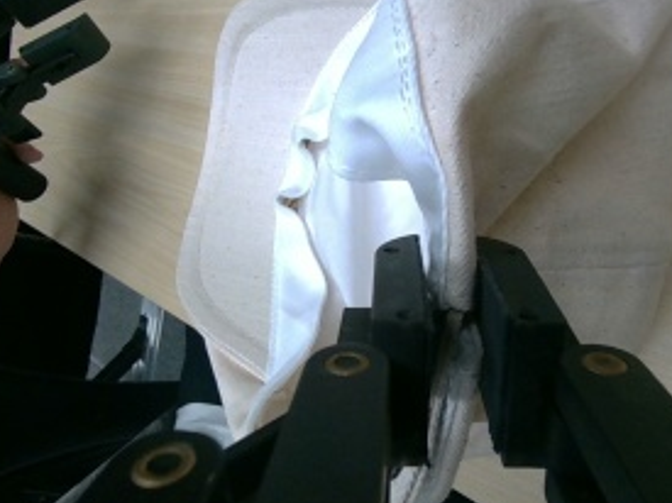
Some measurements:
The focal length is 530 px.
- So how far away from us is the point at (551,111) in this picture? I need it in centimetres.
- 10.9 centimetres
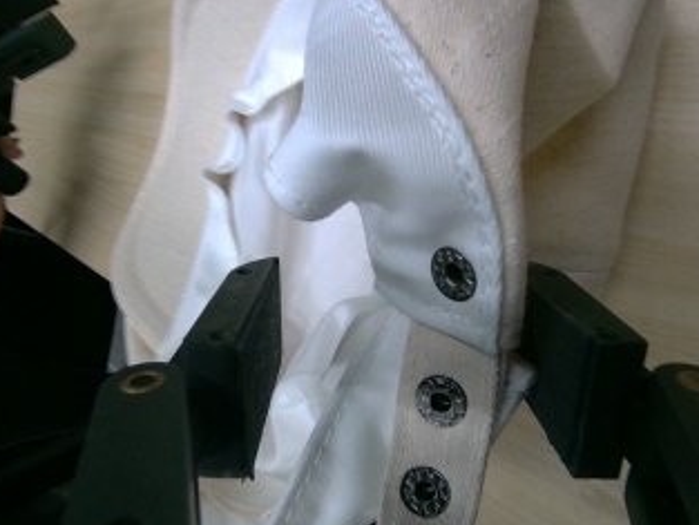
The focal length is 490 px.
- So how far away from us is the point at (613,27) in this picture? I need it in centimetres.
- 10.2 centimetres
